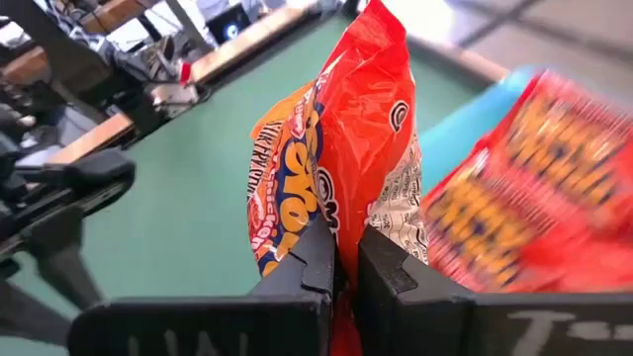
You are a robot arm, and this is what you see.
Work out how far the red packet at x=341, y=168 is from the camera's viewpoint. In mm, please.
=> Around 82 mm.
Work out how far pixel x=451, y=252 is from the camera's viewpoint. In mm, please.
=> Around 210 mm.
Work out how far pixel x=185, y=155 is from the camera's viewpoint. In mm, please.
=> Around 481 mm.
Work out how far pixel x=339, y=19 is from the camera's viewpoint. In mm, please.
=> Around 548 mm.
